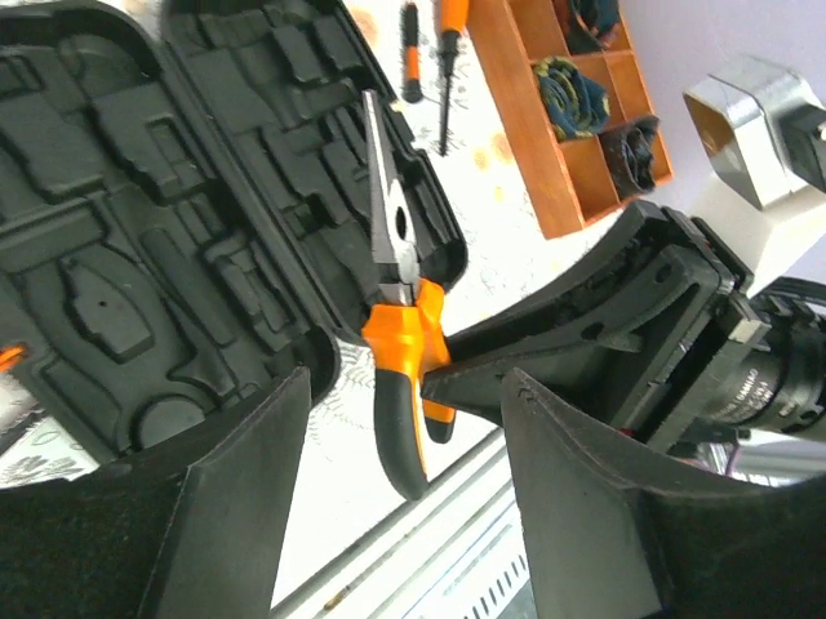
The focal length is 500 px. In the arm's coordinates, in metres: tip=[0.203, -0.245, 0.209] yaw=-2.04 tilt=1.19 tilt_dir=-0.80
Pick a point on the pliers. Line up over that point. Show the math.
Pliers: at (403, 334)
Going straight down, the gripper lands at: (206, 396)
Error right in the image ≈ 0.018 m
Error up in the image ≈ 0.018 m
Image right, in the arm's axes = (cos(yaw), sin(yaw)) = (cos(-2.04), sin(-2.04)) = (-0.452, -0.892)
Image up, in the arm's axes = (-sin(yaw), cos(yaw)) = (0.892, -0.452)
Move = error right × image right + error up × image up = 0.018 × (-0.452, -0.892) + 0.018 × (0.892, -0.452) = (0.008, -0.024) m
New position = tip + move = (0.203, -0.245) + (0.008, -0.024) = (0.211, -0.269) m
Length of the move = √(0.008² + (-0.024)²) = 0.025 m
Lined up before the move (within 0.02 m)? 0.025 ≥ 0.02, so no
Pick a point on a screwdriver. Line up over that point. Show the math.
Screwdriver: at (454, 29)
Going straight down, the gripper lands at: (206, 396)
Error right in the image ≈ 0.196 m
Error up in the image ≈ 0.346 m
Image right, in the arm's axes = (cos(yaw), sin(yaw)) = (cos(-2.04), sin(-2.04)) = (-0.452, -0.892)
Image up, in the arm's axes = (-sin(yaw), cos(yaw)) = (0.892, -0.452)
Move = error right × image right + error up × image up = 0.196 × (-0.452, -0.892) + 0.346 × (0.892, -0.452) = (0.220, -0.331) m
New position = tip + move = (0.203, -0.245) + (0.220, -0.331) = (0.423, -0.576) m
Length of the move = √(0.220² + (-0.331)²) = 0.397 m
Lined up before the move (within 0.02 m)? 0.397 ≥ 0.02, so no
